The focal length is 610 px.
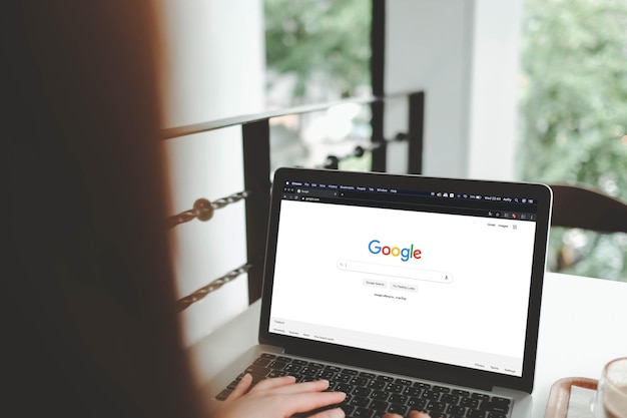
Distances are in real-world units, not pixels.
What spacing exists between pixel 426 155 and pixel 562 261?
143cm

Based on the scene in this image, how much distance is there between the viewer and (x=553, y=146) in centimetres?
339

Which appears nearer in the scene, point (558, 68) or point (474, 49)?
point (474, 49)

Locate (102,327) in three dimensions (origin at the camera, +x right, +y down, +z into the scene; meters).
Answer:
(-0.08, 0.04, 0.22)

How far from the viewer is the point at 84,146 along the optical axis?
0.21 metres

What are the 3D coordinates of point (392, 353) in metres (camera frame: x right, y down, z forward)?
(0.10, 0.19, 0.82)

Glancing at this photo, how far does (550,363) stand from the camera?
2.83 feet

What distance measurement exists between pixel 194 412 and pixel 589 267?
3.61m

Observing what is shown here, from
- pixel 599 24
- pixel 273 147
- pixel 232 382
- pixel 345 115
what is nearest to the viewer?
pixel 232 382

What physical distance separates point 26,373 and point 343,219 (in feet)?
2.17

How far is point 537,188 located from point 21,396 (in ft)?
2.27

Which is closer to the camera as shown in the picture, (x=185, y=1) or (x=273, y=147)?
(x=185, y=1)

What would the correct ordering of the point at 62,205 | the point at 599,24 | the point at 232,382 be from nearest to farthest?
the point at 62,205, the point at 232,382, the point at 599,24

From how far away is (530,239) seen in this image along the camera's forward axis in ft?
2.54

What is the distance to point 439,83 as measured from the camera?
255 cm

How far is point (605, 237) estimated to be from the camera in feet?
11.0

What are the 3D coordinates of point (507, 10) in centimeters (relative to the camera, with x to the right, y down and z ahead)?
(87, -89, 273)

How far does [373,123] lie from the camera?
8.61 ft

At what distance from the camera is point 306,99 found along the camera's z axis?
251 inches

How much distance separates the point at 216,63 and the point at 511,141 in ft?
4.90

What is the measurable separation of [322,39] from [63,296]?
243 inches

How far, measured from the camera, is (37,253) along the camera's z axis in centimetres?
21

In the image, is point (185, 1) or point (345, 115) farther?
point (345, 115)
